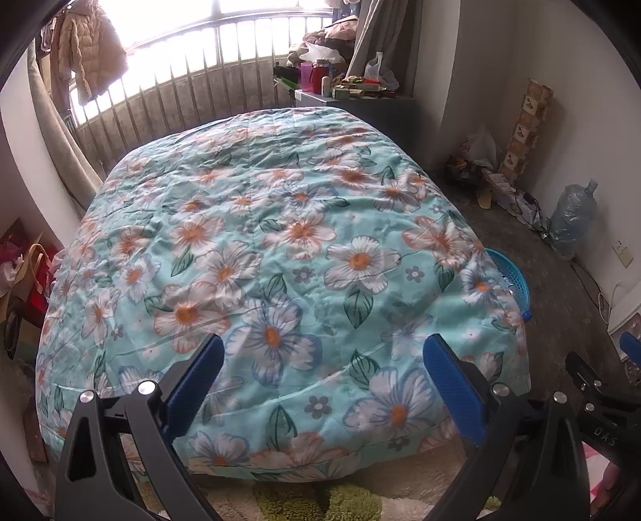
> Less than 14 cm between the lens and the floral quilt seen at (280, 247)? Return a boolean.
False
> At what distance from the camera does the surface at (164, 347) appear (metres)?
0.17 m.
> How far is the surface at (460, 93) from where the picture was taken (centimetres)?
92 cm.
